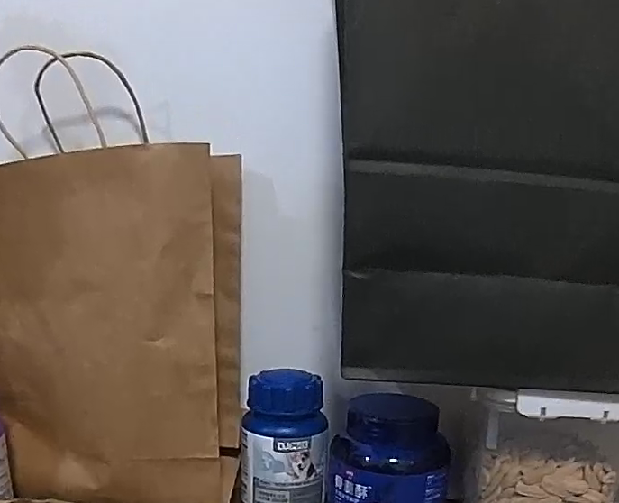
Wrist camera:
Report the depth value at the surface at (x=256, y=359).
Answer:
506 millimeters
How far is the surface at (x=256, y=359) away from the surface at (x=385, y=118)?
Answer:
220 millimeters
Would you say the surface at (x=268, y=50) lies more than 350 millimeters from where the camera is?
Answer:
Yes
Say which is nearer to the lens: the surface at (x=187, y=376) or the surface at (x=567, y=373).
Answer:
The surface at (x=567, y=373)
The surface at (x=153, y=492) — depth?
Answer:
430 millimeters
